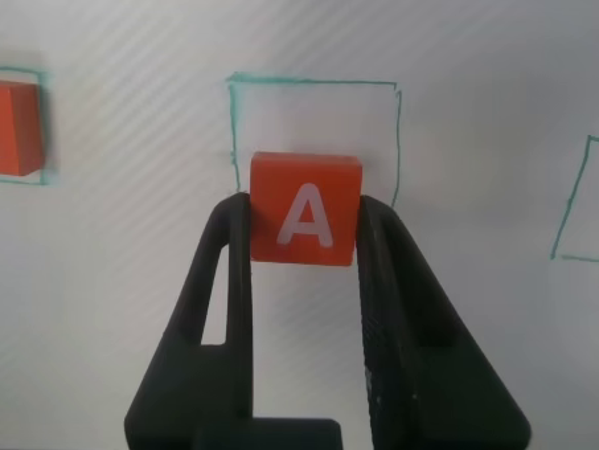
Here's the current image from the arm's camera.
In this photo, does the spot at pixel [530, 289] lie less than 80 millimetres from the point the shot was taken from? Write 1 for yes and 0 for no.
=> 0
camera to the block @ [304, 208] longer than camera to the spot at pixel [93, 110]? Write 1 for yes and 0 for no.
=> 0
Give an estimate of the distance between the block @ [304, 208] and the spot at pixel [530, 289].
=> 109 millimetres.
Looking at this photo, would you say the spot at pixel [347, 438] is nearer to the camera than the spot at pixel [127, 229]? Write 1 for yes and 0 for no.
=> 0
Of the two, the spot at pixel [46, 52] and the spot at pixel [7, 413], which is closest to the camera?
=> The spot at pixel [46, 52].
